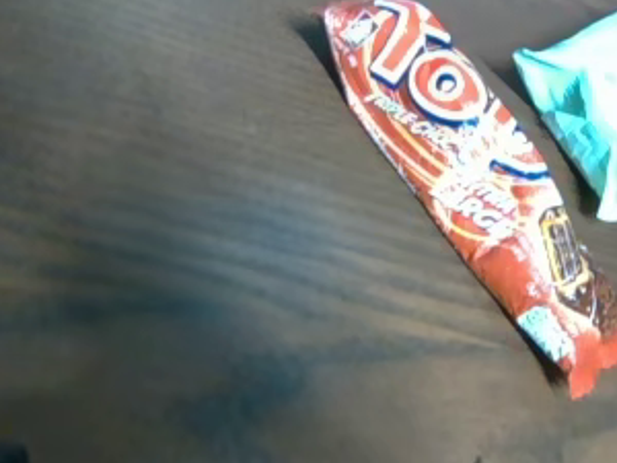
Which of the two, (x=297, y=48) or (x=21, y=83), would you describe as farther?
(x=297, y=48)

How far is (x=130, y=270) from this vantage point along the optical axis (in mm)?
197

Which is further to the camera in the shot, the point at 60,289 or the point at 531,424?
the point at 531,424

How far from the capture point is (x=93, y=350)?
184 millimetres

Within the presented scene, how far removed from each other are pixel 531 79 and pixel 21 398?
0.738 ft

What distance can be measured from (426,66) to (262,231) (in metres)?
0.082

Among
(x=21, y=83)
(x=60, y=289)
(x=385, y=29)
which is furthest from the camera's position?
(x=385, y=29)

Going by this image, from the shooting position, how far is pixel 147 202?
207 millimetres

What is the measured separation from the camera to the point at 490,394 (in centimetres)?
22.2

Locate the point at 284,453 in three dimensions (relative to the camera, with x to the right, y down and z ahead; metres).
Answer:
(-0.007, 0.064, 0.190)

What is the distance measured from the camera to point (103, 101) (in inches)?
8.50

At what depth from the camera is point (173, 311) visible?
196 mm

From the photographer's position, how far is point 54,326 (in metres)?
0.183

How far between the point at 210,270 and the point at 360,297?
1.96 inches

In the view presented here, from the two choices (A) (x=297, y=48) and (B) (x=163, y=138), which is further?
(A) (x=297, y=48)

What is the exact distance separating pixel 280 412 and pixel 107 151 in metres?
0.095

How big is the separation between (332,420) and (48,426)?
78 millimetres

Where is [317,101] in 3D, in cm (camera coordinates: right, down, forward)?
(0.4, -4.7, 24.6)

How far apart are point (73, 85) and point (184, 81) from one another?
0.036 m

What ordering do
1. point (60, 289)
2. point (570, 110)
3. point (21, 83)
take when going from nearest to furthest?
point (60, 289) < point (21, 83) < point (570, 110)

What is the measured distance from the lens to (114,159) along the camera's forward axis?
0.209 metres

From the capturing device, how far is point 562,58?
278 mm

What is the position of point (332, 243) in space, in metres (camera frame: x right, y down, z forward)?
(0.008, 0.004, 0.224)
